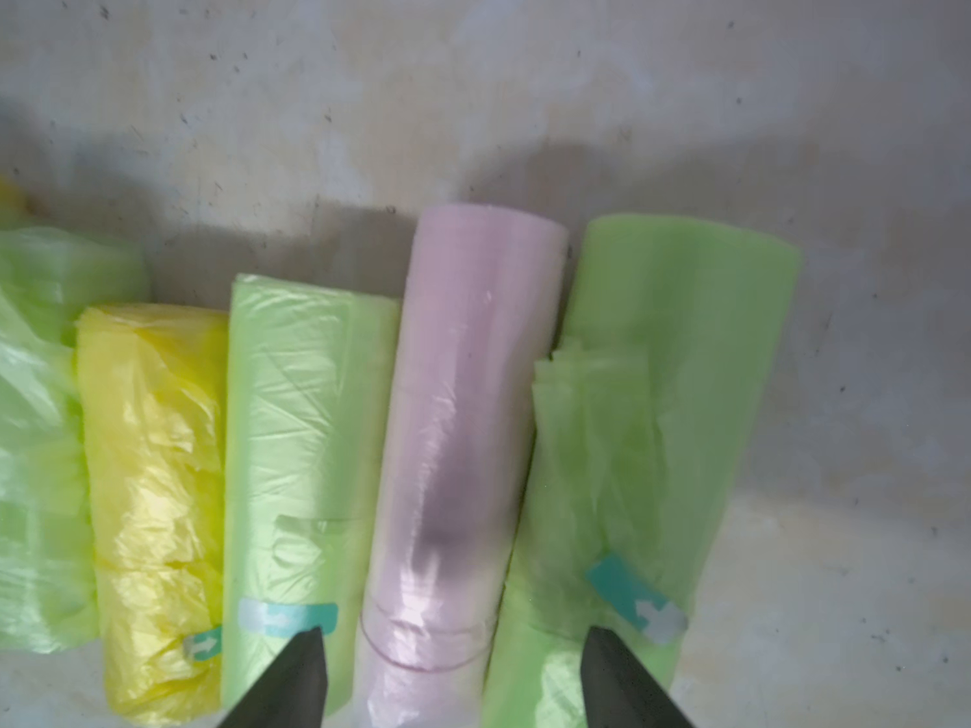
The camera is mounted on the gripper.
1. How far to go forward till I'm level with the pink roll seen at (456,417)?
34 mm
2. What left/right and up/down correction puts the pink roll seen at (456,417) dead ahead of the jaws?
1 mm to the left and 33 mm up
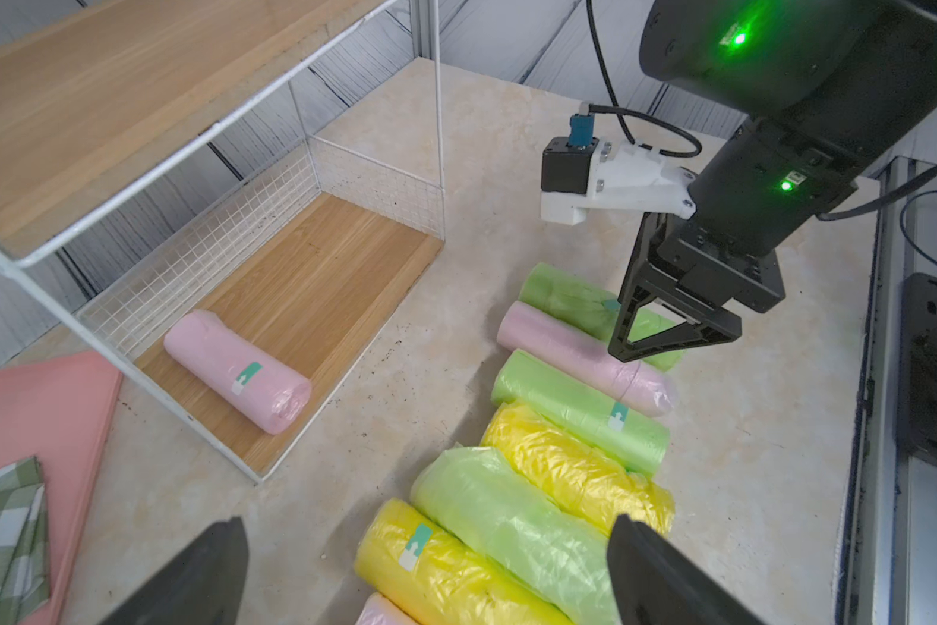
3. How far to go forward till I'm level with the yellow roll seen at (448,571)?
88 mm
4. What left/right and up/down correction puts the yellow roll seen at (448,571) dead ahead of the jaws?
20 mm to the right and 157 mm down
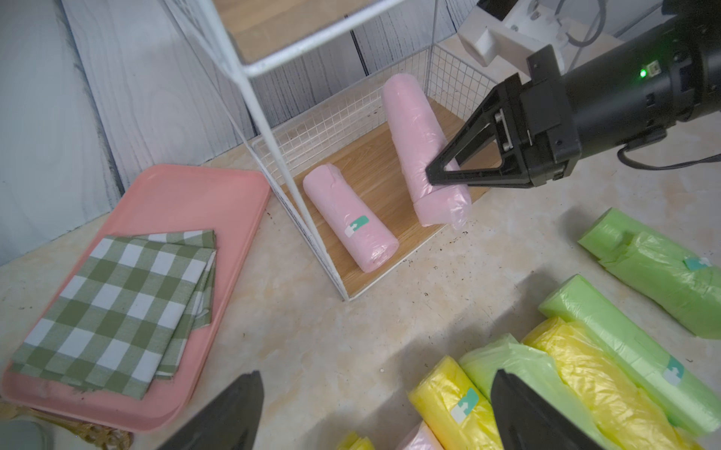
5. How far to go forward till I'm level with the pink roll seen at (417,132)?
184 mm
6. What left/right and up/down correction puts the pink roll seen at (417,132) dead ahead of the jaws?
44 mm to the right and 65 mm up
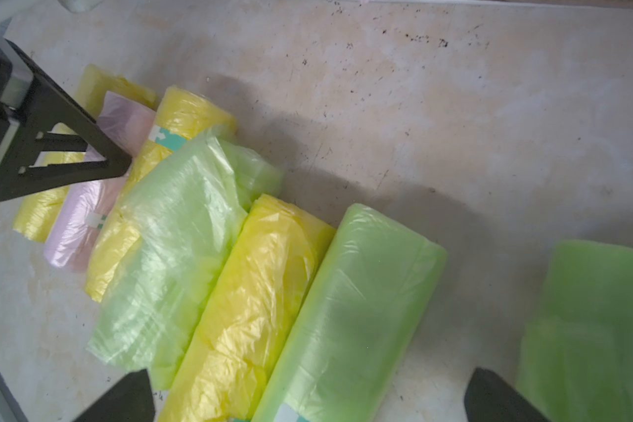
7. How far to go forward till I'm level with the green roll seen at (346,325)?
39 mm
